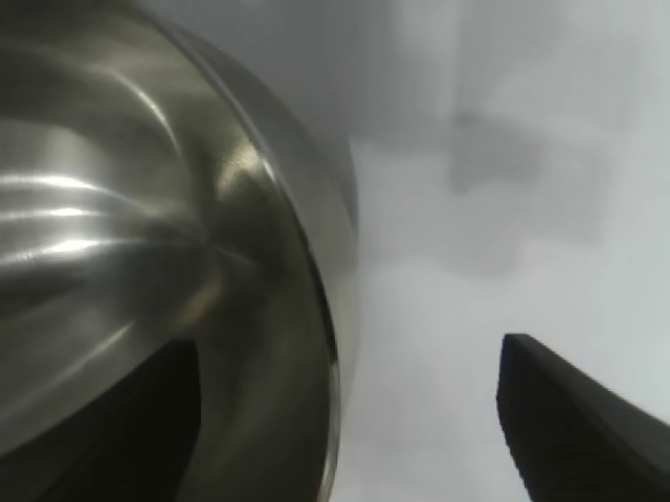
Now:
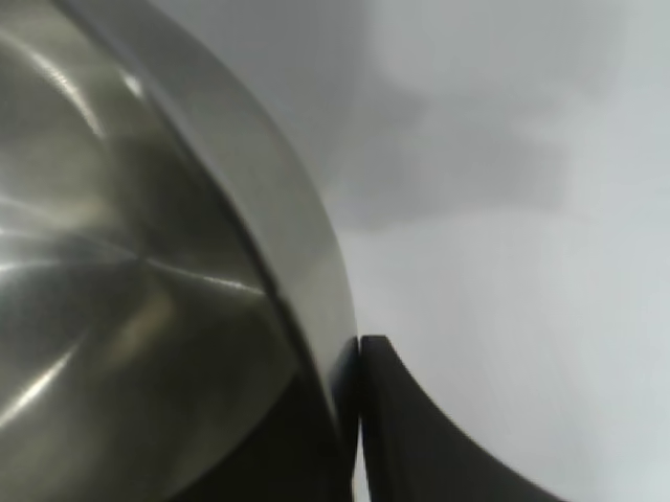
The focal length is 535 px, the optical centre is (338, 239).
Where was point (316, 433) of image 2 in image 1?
on the gripper
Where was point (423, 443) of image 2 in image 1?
on the gripper
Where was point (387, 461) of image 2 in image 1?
on the gripper
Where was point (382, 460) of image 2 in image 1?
on the gripper
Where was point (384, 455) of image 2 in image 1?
on the gripper
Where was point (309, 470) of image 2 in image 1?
on the gripper
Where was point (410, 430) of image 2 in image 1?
on the gripper
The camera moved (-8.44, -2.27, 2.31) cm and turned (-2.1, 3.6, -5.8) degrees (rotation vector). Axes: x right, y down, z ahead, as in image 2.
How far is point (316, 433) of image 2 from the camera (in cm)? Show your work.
Match in image 1: it moves with the camera, so can't triangulate
Estimated depth ≈ 8.0 cm
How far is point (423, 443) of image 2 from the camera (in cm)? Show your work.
Match in image 1: it moves with the camera, so can't triangulate
Estimated depth ≈ 7.6 cm
